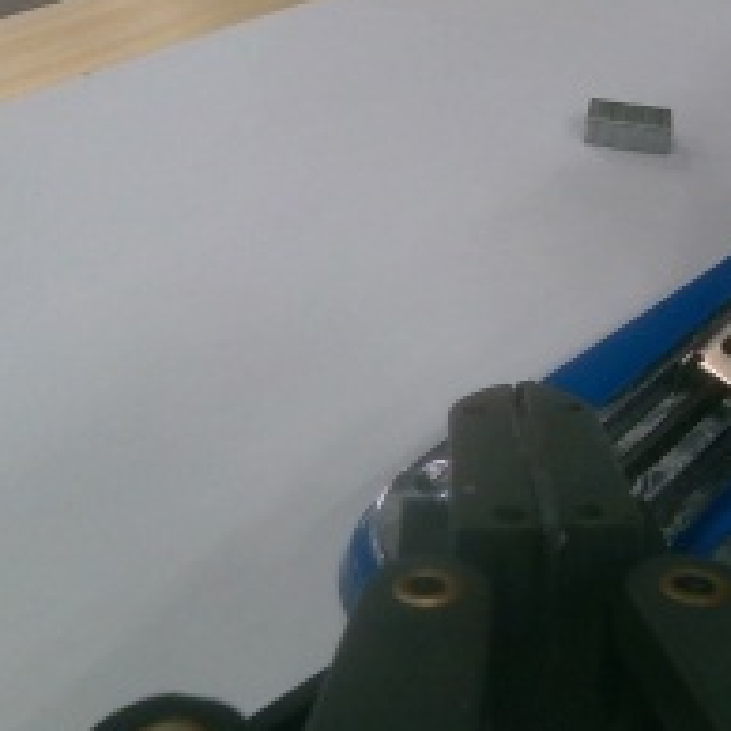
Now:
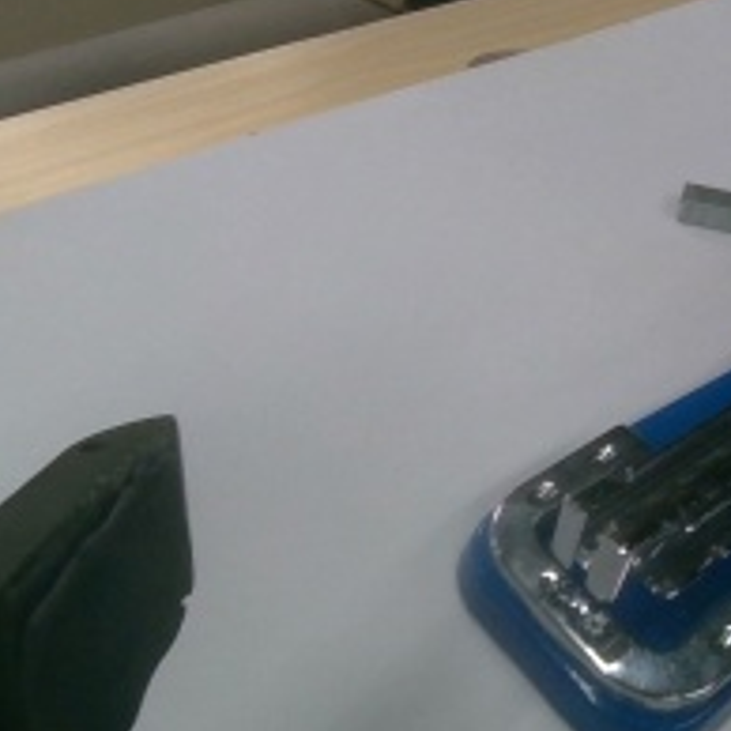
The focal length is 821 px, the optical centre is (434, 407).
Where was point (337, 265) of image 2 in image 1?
[189, 218]
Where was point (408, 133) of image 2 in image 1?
[274, 63]
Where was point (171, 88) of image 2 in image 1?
[2, 32]
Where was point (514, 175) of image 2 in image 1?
[397, 102]
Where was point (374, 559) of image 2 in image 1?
[236, 574]
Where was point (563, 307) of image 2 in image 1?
[459, 248]
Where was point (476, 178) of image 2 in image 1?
[353, 109]
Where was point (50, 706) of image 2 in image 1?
on the gripper
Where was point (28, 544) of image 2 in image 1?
on the gripper
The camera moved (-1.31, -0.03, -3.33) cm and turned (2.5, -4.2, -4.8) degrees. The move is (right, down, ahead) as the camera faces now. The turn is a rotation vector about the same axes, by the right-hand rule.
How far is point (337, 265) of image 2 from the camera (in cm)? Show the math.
Match in image 1: (189, 218)
Lens distortion: small
With the camera's turn undone = (189, 218) rotated by (-2.5, 4.2, 4.8) degrees = (270, 242)
Shift in x = 270 - 337 = -67 px
Pixels from centre = 270 - 434 = -164 px
Depth = (focal length * move right - pixels from centre * move ahead) / shift = (821 * (-1.31) - (-164) * (-3.33)) / (-67) = (-1075.51 - 546.12) / (-67) = -1621.63 / (-67) = 24.2 cm
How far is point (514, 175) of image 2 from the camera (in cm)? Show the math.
Match in image 1: (397, 102)
Lens distortion: small
With the camera's turn undone = (397, 102) rotated by (-2.5, 4.2, 4.8) degrees = (481, 142)
Shift in x = 481 - 514 = -33 px
Pixels from centre = 481 - 434 = 47 px
Depth = (focal length * move right - pixels from centre * move ahead) / shift = (821 * (-1.31) - 47 * (-3.33)) / (-33) = (-1075.51 - (-156.51)) / (-33) = -919 / (-33) = 27.8 cm
